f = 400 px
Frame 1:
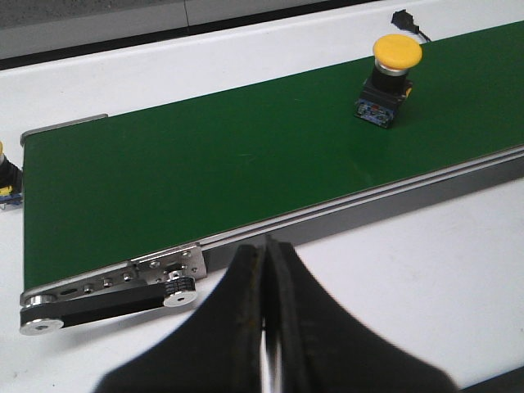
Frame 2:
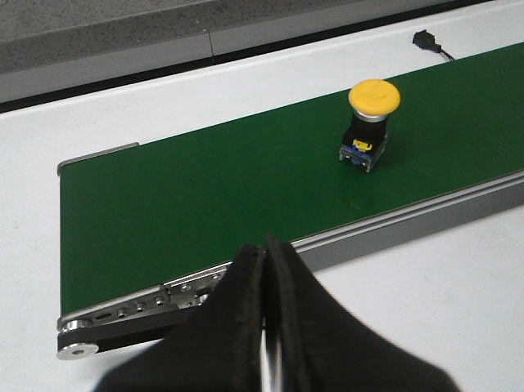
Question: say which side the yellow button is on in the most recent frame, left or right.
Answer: right

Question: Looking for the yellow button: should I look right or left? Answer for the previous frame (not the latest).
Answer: right

